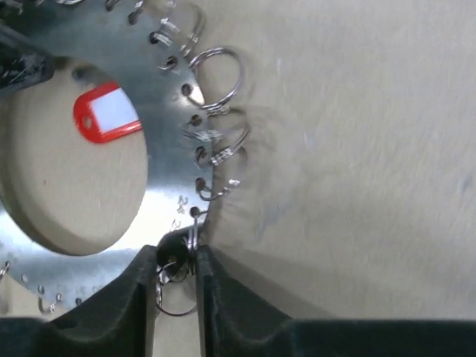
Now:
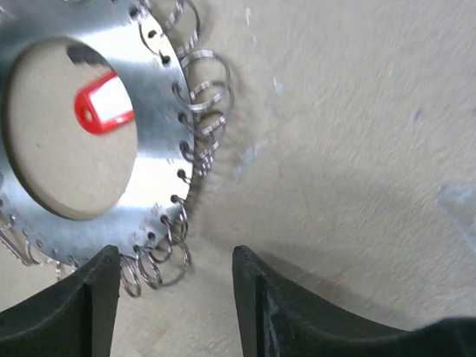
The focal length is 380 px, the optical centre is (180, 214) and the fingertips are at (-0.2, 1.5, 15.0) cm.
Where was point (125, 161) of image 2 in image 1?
[131, 186]
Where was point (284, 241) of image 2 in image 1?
[307, 308]
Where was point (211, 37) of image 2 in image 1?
[238, 85]
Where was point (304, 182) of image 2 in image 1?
[333, 246]
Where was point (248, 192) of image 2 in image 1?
[269, 252]
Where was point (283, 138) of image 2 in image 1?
[312, 196]
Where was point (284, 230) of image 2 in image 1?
[307, 296]
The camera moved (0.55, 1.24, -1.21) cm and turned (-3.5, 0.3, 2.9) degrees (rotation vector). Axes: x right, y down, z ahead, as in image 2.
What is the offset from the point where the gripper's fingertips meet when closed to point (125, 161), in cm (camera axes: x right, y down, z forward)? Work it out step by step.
Match in image 1: (131, 186)
Lens distortion: small
With the camera's turn undone = (131, 186) rotated by (3.5, -0.3, -2.9) degrees = (127, 165)
Shift in y = 165 - 161 = 4 px, too small to triangulate
Depth ≈ 17.5 cm
Right of the camera = (x - centre x) · depth / focal length = (125 - 180) · 17.5 / 380 = -2.5 cm
Down from the camera = (y - centre y) · depth / focal length = (161 - 214) · 17.5 / 380 = -2.4 cm
From the fingertips = (right, down, depth) - fingertips = (-2.5, -2.4, 17.5) - (-0.2, 1.5, 15.0) = (-2.3, -3.9, 2.5) cm
Would closing now pinch that exact spot? no
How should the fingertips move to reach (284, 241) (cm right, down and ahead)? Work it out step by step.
Match in image 1: (307, 308)
Lens distortion: small
With the camera's turn undone = (307, 308) rotated by (3.5, -0.3, -2.9) degrees = (307, 277)
Shift in y = 277 - 241 = 36 px
Pixels from centre = 277 - 214 = 63 px
Depth = (focal length · move down - pixels from centre · move ahead) / shift = (380 · 1.24 - 63 · (-1.21)) / 36 = (471.2 - (-76.23)) / 36 = 547.43 / 36 = 15.2 cm
Right of the camera = (x - centre x) · depth / focal length = (284 - 180) · 15.2 / 380 = 4.2 cm
Down from the camera = (y - centre y) · depth / focal length = (241 - 214) · 15.2 / 380 = 1.1 cm
From the fingertips = (right, down, depth) - fingertips = (4.2, 1.1, 15.2) - (-0.2, 1.5, 15.0) = (4.4, -0.4, 0.2) cm
Would closing now pinch that exact spot? maybe
